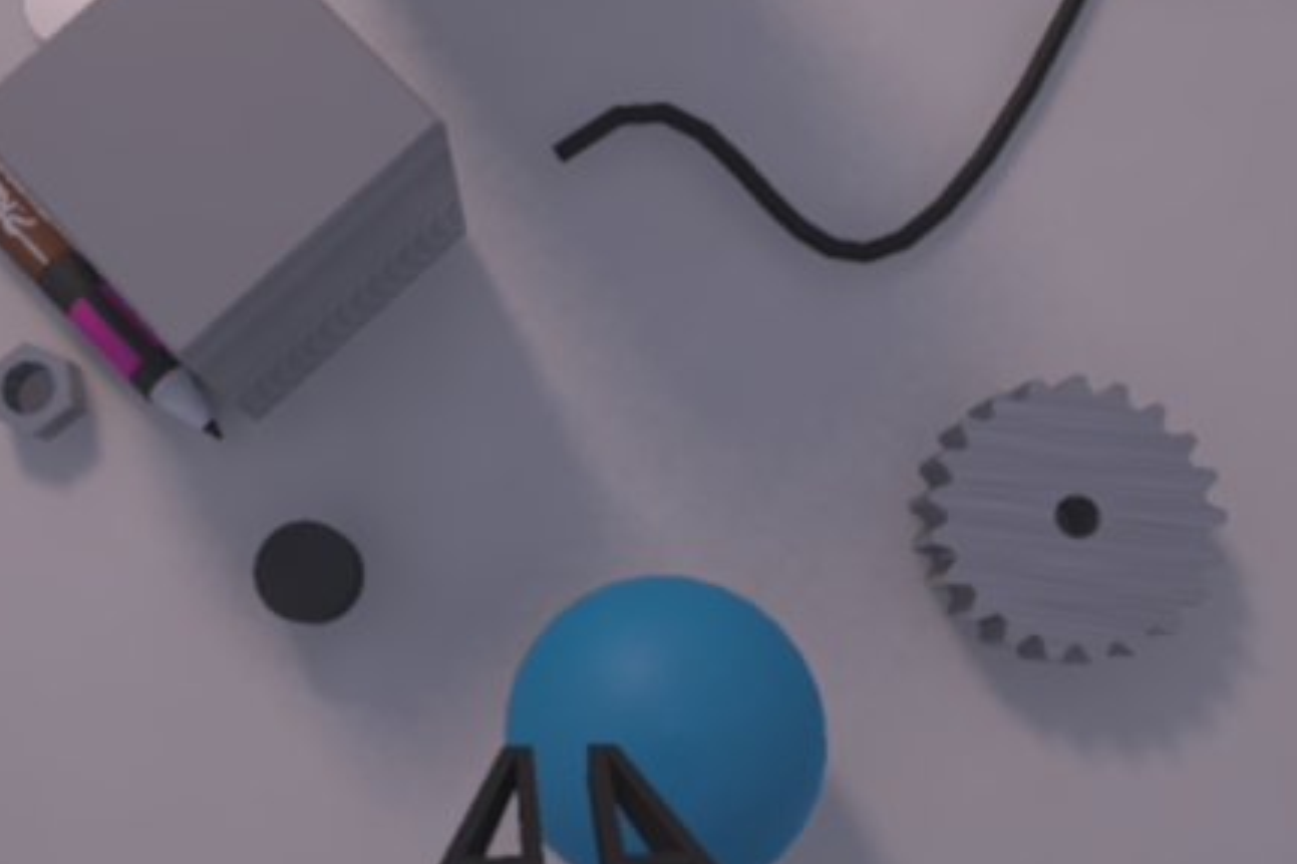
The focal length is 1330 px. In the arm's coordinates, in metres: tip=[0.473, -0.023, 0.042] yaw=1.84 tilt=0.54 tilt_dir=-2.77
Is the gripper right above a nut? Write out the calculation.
Nut: pixel (13, 380)
Spot straight below the gripper: (558, 744)
Offset right in the picture ≈ -0.104 m
Offset up in the picture ≈ 0.069 m
Picture right, in the arm's axes = (cos(yaw), sin(yaw)) = (cos(1.84), sin(1.84)) = (-0.266, 0.964)
Picture up, in the arm's axes = (-sin(yaw), cos(yaw)) = (-0.964, -0.266)
Move = offset right × picture right + offset up × picture up = -0.104 × (-0.266, 0.964) + 0.069 × (-0.964, -0.266) = (-0.039, -0.119) m
New position = tip + move = (0.473, -0.023) + (-0.039, -0.119) = (0.434, -0.142) m
Length of the move = √((-0.039)² + (-0.119)²) = 0.125 m
Lined up (within 0.02 m)? 0.125 ≥ 0.02, so no
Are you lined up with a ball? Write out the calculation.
Ball: pixel (675, 714)
Spot straight below the gripper: (558, 744)
Offset right in the picture ≈ 0.017 m
Offset up in the picture ≈ 0.005 m
Picture right, in the arm's axes = (cos(yaw), sin(yaw)) = (cos(1.84), sin(1.84)) = (-0.266, 0.964)
Picture up, in the arm's axes = (-sin(yaw), cos(yaw)) = (-0.964, -0.266)
Move = offset right × picture right + offset up × picture up = 0.017 × (-0.266, 0.964) + 0.005 × (-0.964, -0.266) = (-0.009, 0.015) m
New position = tip + move = (0.473, -0.023) + (-0.009, 0.015) = (0.464, -0.008) m
Length of the move = √((-0.009)² + 0.015²) = 0.017 m
Lined up (within 0.02 m)? 0.017 < 0.02, so yes
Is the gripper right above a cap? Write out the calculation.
Cap: pixel (308, 573)
Spot straight below the gripper: (558, 744)
Offset right in the picture ≈ -0.045 m
Offset up in the picture ≈ 0.030 m
Picture right, in the arm's axes = (cos(yaw), sin(yaw)) = (cos(1.84), sin(1.84)) = (-0.266, 0.964)
Picture up, in the arm's axes = (-sin(yaw), cos(yaw)) = (-0.964, -0.266)
Move = offset right × picture right + offset up × picture up = -0.045 × (-0.266, 0.964) + 0.030 × (-0.964, -0.266) = (-0.017, -0.051) m
New position = tip + move = (0.473, -0.023) + (-0.017, -0.051) = (0.456, -0.074) m
Length of the move = √((-0.017)² + (-0.051)²) = 0.054 m
Lined up (within 0.02 m)? 0.054 ≥ 0.02, so no
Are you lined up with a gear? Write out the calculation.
Gear: pixel (1102, 501)
Spot straight below the gripper: (558, 744)
Offset right in the picture ≈ 0.097 m
Offset up in the picture ≈ 0.039 m
Picture right, in the arm's axes = (cos(yaw), sin(yaw)) = (cos(1.84), sin(1.84)) = (-0.266, 0.964)
Picture up, in the arm's axes = (-sin(yaw), cos(yaw)) = (-0.964, -0.266)
Move = offset right × picture right + offset up × picture up = 0.097 × (-0.266, 0.964) + 0.039 × (-0.964, -0.266) = (-0.063, 0.083) m
New position = tip + move = (0.473, -0.023) + (-0.063, 0.083) = (0.410, 0.060) m
Length of the move = √((-0.063)² + 0.083²) = 0.104 m
Lined up (within 0.02 m)? 0.104 ≥ 0.02, so no
